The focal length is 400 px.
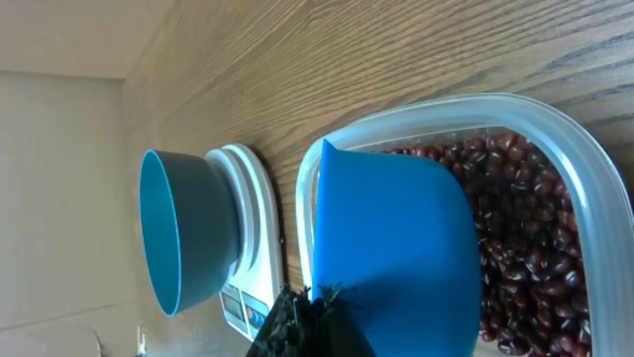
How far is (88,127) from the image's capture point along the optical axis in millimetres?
1055

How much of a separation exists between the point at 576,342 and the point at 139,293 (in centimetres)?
118.6

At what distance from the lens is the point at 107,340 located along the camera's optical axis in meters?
1.110

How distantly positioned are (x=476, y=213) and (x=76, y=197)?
1.120 m

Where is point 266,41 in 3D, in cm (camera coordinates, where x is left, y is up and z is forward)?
(5.0, 13.7, 39.7)

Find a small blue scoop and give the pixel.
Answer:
[405,255]

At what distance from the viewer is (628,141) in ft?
0.515

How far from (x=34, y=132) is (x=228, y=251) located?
2.823 ft

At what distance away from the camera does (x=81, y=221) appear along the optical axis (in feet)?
3.472

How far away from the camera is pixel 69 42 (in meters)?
0.780

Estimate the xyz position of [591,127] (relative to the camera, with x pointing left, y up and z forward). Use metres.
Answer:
(-0.117, 0.022, 0.168)

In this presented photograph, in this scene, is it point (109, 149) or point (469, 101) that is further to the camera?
point (109, 149)

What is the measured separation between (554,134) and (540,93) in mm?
82

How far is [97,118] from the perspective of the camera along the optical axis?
1069 mm

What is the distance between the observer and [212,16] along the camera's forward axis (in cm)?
51.1

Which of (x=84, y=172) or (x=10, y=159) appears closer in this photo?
(x=10, y=159)

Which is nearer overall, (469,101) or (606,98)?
(469,101)

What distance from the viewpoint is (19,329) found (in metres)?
0.981
